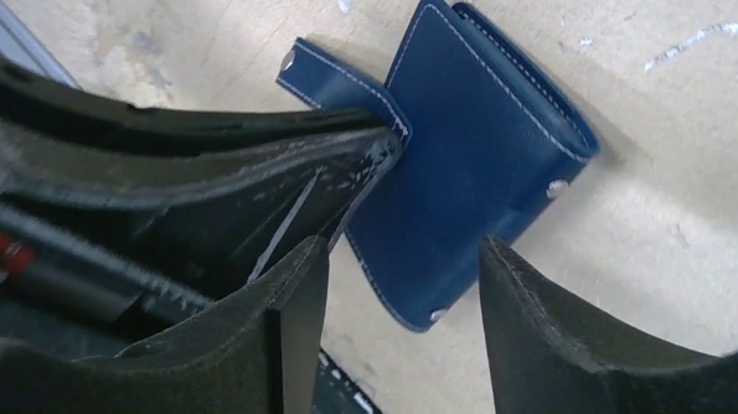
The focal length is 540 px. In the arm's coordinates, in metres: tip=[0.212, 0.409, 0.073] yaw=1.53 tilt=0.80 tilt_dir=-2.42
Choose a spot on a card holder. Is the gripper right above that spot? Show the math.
Card holder: pixel (491, 129)
Where the gripper would land: (468, 206)
Offset right in the picture ≈ 0.007 m
Offset up in the picture ≈ 0.026 m
Picture right, in the arm's axes = (cos(yaw), sin(yaw)) = (cos(1.53), sin(1.53)) = (0.041, 0.999)
Picture up, in the arm's axes = (-sin(yaw), cos(yaw)) = (-0.999, 0.041)
Move = offset right × picture right + offset up × picture up = 0.007 × (0.041, 0.999) + 0.026 × (-0.999, 0.041) = (-0.026, 0.008) m
New position = tip + move = (0.212, 0.409) + (-0.026, 0.008) = (0.186, 0.417) m
Distance to move = √((-0.026)² + 0.008²) = 0.027 m
Lined up (within 0.02 m)? 0.027 ≥ 0.02, so no
